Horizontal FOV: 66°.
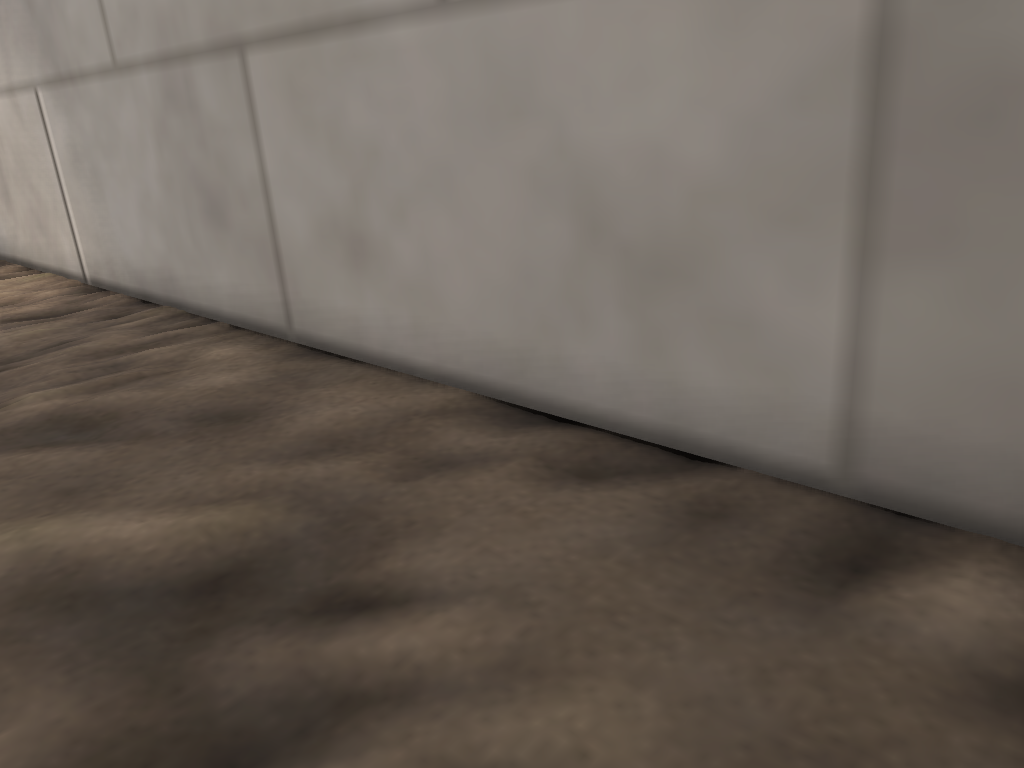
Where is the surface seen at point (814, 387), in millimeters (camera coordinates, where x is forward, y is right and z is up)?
(301, 116, -1)

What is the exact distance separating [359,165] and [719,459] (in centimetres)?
26.4

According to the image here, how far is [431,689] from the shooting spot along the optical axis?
8.95 inches

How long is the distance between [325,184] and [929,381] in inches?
14.01

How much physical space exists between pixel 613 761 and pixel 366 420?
259mm

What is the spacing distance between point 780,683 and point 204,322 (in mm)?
561

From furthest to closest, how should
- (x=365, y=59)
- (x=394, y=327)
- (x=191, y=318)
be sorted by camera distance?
(x=191, y=318)
(x=394, y=327)
(x=365, y=59)

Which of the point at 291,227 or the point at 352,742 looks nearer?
the point at 352,742

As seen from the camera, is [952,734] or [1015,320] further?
[1015,320]

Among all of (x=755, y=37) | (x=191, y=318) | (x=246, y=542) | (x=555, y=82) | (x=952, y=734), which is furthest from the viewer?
(x=191, y=318)

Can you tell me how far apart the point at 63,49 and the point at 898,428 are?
74.5 centimetres

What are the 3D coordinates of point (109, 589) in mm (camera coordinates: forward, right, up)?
(287, -147, -75)

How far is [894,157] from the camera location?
258 mm

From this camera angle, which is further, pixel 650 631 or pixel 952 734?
pixel 650 631

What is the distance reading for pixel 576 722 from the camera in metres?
0.20

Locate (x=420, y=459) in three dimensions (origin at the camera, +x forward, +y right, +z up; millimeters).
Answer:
(373, -44, -36)

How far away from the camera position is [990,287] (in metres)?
0.25

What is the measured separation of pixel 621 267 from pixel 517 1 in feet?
0.41

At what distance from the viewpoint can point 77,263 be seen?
0.84 metres

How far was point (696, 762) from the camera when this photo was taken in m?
0.19

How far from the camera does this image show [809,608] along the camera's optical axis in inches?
9.72

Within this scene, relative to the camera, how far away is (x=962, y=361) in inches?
10.33

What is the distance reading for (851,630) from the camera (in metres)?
0.24
